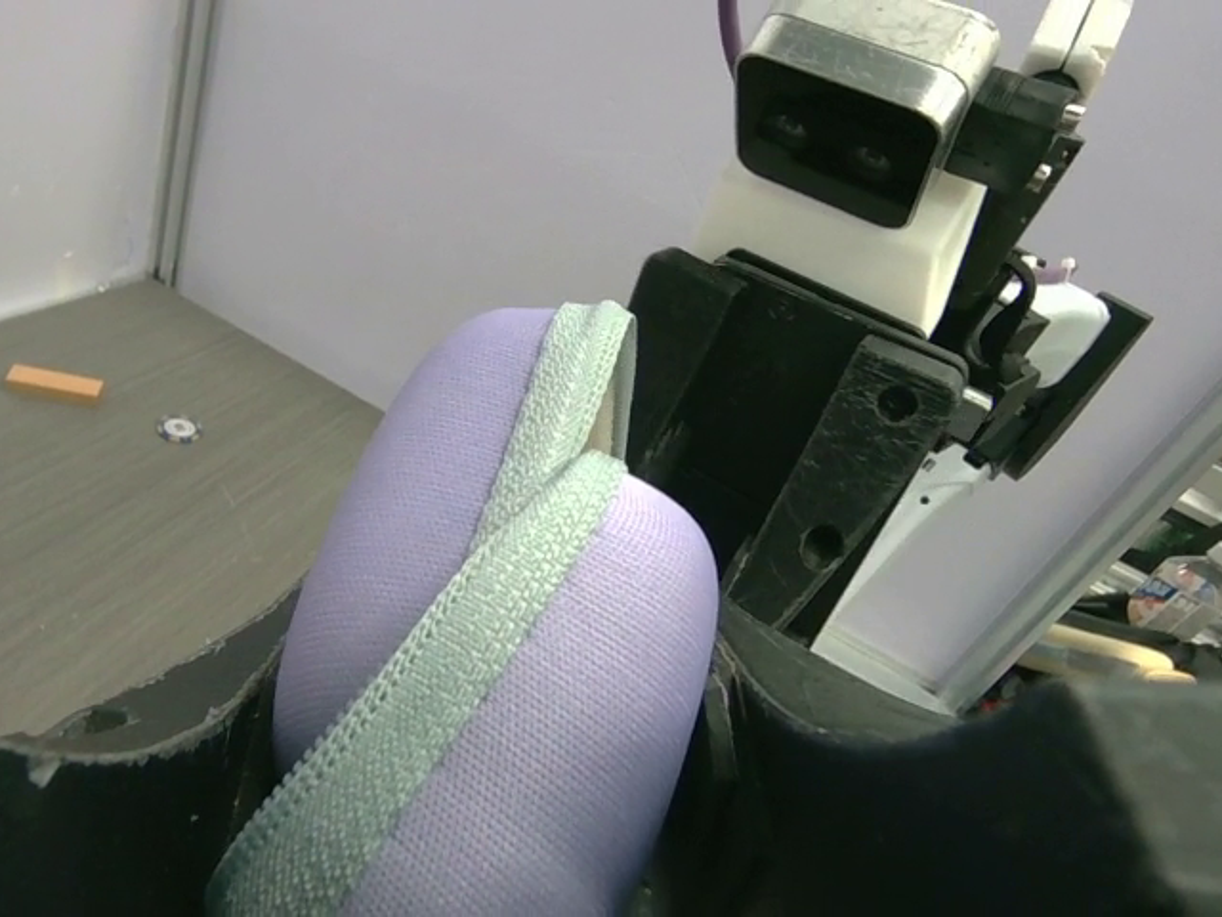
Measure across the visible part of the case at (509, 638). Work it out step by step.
True size ≈ 4.4 cm
Edges: (308, 577), (699, 697)
Size in the image = √((699 - 308)² + (697 - 577)²) = 409 px
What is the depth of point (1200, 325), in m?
0.64
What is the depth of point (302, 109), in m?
0.87
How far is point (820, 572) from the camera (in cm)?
17.0
